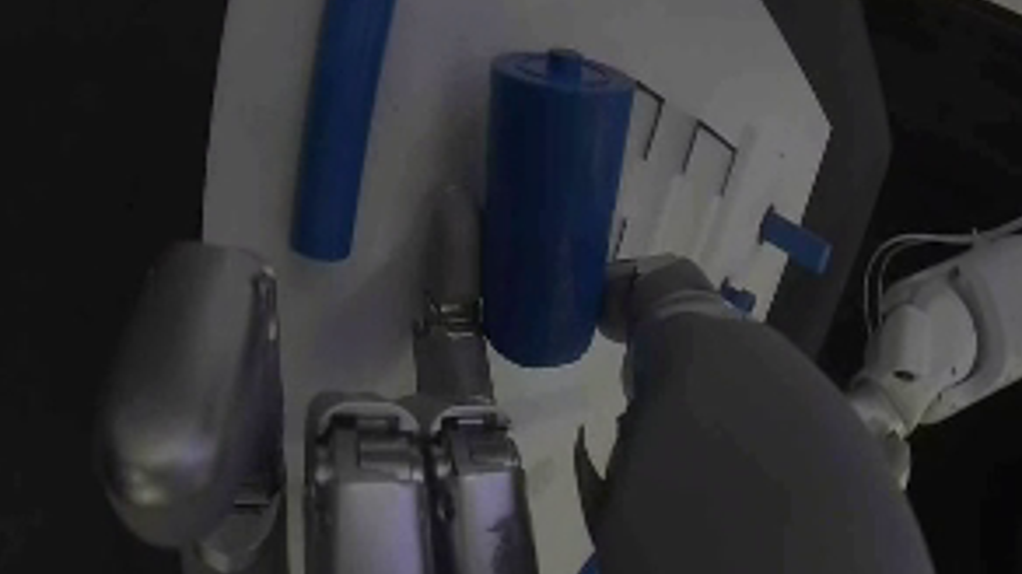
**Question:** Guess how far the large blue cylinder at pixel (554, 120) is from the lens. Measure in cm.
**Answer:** 9.4

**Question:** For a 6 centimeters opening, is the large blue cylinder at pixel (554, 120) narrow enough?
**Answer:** yes

